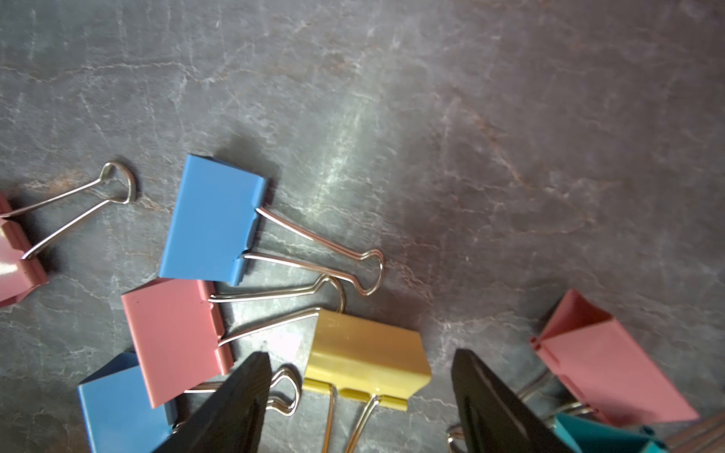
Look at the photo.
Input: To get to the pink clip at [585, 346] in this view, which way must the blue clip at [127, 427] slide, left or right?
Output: right
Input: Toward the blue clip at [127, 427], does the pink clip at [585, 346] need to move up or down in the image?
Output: down
